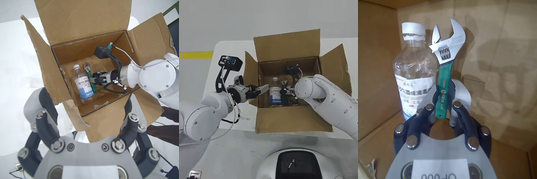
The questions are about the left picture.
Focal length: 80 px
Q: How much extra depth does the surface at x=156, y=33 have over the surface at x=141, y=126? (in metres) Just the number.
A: 0.165
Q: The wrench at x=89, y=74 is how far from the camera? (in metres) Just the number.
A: 0.398
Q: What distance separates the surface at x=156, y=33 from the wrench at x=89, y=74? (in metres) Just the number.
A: 0.287
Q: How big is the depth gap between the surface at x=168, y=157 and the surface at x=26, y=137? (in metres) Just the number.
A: 1.037
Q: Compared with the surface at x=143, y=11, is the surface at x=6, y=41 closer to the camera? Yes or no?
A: Yes
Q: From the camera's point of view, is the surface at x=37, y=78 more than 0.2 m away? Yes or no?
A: Yes
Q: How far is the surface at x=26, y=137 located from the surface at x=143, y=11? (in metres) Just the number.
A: 2.564
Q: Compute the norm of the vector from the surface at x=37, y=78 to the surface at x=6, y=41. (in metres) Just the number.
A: 0.219
